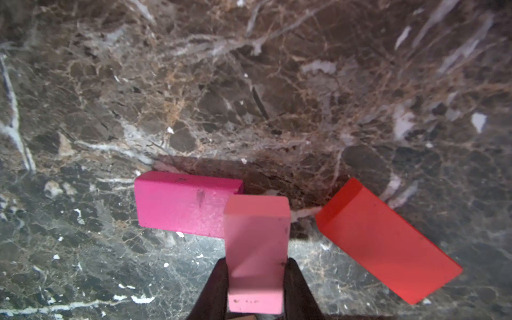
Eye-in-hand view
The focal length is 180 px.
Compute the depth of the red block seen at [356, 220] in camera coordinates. 8.6 cm
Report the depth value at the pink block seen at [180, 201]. 9.9 cm
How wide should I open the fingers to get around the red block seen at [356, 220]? 3.0 cm
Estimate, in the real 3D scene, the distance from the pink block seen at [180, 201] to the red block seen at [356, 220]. 9.1 cm
